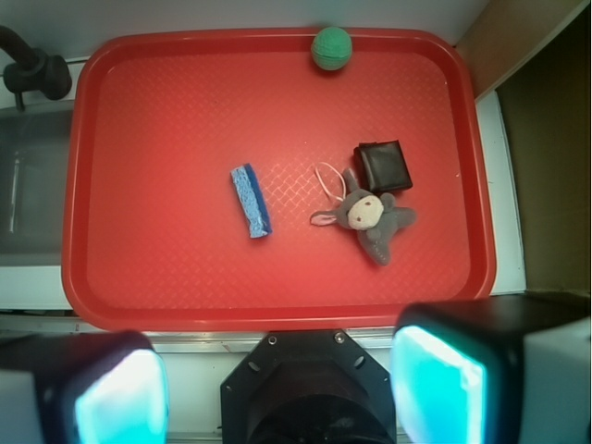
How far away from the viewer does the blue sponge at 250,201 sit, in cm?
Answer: The depth of the blue sponge at 250,201 is 27.2 centimetres.
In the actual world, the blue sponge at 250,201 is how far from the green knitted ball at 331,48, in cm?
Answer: Between the blue sponge at 250,201 and the green knitted ball at 331,48, the distance is 16.8 centimetres.
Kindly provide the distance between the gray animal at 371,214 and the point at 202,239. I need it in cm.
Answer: From the gray animal at 371,214 to the point at 202,239 it is 15.8 centimetres.
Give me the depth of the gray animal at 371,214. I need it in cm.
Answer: The camera depth at the gray animal at 371,214 is 25.8 centimetres.
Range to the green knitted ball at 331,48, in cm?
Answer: The estimated depth of the green knitted ball at 331,48 from the camera is 28.8 centimetres.
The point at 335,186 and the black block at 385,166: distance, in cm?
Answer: A string stretched from the point at 335,186 to the black block at 385,166 would measure 5.1 centimetres.
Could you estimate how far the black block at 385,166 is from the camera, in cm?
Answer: Relative to the camera, the black block at 385,166 sits at a depth of 27.4 centimetres.
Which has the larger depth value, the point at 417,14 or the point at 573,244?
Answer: Comparing the point at 417,14 with the point at 573,244, the object at greater depth is the point at 417,14.
